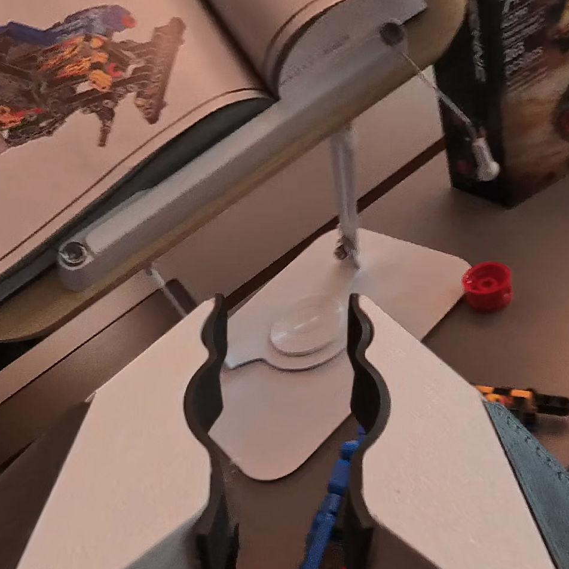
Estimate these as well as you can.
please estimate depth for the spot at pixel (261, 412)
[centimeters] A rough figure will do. 34 centimetres from the camera.
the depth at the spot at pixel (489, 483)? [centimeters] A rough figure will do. The depth is 7 centimetres.
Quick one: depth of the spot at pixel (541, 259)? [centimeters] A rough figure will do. 35 centimetres from the camera.
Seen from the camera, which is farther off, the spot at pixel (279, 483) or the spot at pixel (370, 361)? The spot at pixel (279, 483), I'd say.
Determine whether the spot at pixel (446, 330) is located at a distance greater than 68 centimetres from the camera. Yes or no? No
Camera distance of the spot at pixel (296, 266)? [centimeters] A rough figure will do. That's 45 centimetres.
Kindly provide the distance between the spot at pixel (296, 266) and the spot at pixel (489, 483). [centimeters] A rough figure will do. 39 centimetres
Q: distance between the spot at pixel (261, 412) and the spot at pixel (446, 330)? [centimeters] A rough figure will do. roughly 14 centimetres
